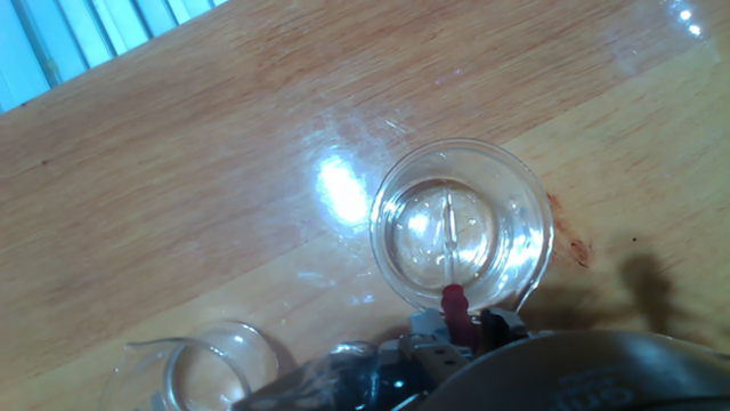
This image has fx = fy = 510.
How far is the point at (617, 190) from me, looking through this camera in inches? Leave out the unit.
12.9
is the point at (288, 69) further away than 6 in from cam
Yes.
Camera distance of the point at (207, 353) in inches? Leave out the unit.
12.6
